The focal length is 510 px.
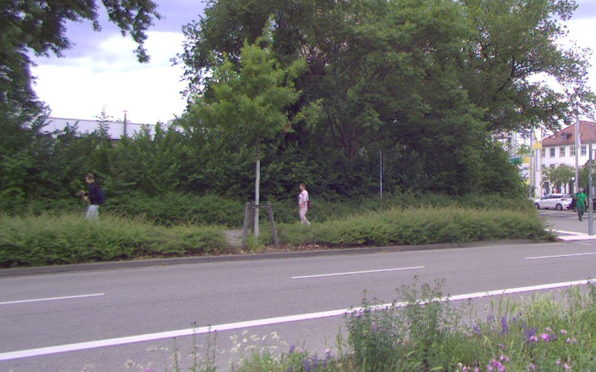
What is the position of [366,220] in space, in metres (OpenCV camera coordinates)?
(1.92, 0.93, 14.06)

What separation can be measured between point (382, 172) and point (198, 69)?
9006 millimetres

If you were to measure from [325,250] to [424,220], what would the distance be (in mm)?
3417

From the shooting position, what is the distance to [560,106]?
103ft

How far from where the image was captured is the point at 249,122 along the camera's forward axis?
1247cm

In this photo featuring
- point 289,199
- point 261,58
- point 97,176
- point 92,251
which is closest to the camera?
point 92,251

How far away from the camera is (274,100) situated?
12.8m

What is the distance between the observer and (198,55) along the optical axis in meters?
19.7

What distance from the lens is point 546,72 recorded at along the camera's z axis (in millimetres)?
32969

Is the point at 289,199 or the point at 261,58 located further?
the point at 289,199

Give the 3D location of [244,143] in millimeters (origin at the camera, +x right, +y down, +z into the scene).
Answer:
(-2075, -1631, 21060)

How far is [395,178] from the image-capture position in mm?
23820

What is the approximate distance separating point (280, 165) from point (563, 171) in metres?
63.6

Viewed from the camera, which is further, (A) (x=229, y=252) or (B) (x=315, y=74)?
(B) (x=315, y=74)

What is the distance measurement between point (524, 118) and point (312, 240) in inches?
929

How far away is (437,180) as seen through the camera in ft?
77.1

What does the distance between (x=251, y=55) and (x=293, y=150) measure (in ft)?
36.0

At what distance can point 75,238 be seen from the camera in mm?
11108

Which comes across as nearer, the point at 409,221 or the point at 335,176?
the point at 409,221

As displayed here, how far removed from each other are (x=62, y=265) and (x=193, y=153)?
9.27 m

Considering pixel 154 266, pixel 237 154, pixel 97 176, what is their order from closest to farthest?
pixel 154 266 < pixel 97 176 < pixel 237 154

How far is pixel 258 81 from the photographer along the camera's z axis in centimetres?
1359

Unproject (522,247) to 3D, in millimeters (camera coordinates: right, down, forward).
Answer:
(5905, 1569, 12983)
